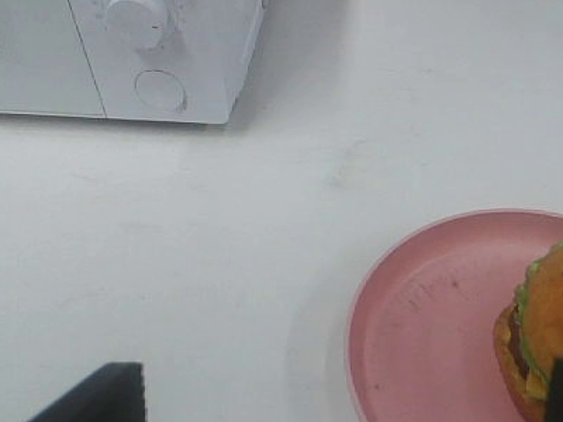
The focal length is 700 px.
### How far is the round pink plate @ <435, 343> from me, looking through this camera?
Around 40.3 centimeters

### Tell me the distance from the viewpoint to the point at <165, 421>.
Around 38.7 centimeters

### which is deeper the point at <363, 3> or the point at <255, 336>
The point at <363, 3>

